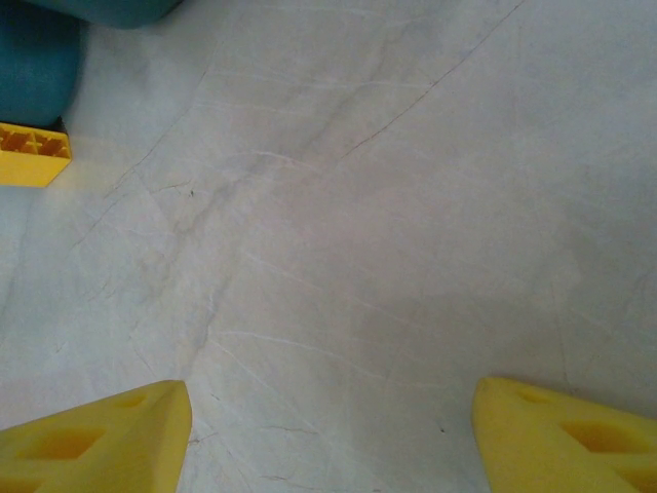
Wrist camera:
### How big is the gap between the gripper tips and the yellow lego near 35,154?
7.7 inches

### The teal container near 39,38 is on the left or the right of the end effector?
left

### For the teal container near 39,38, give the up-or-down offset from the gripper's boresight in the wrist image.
up: 3.0 inches

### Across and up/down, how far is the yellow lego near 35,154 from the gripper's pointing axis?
left: 5.7 inches / up: 1.1 inches

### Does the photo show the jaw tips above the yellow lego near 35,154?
no

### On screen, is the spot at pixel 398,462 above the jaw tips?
no

